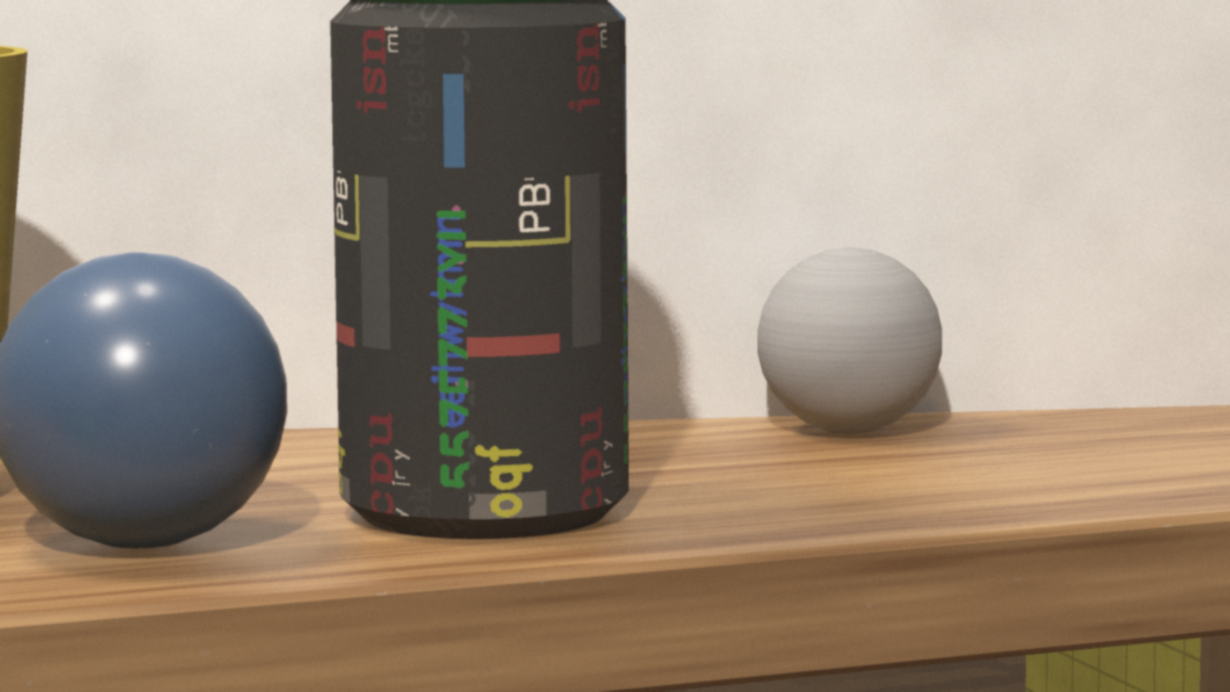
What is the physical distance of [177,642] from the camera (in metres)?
0.714

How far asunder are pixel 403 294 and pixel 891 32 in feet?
0.698

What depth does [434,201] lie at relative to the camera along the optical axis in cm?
75.8

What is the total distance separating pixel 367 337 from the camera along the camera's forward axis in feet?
2.536

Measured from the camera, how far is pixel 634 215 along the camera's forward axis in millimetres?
922

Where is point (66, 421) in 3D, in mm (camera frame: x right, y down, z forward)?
(-119, 16, 735)

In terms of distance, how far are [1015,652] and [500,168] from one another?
164mm

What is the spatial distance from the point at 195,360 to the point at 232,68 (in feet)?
0.604

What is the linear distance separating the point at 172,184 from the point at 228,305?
0.533ft

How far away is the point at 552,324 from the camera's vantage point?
2.513ft

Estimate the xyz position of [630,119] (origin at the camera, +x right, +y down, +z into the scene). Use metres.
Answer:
(0.004, -0.061, 0.918)

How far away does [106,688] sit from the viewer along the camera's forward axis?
0.710 meters

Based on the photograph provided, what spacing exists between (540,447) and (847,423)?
148mm

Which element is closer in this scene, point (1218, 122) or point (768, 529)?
point (768, 529)

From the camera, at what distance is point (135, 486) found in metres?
0.738

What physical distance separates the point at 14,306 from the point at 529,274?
0.204 meters

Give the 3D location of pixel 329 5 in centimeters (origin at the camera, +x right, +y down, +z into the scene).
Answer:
(-7.6, -9.1, 90.5)

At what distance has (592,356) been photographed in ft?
2.541

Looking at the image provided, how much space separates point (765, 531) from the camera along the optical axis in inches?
30.76

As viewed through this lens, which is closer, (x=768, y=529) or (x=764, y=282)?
(x=768, y=529)
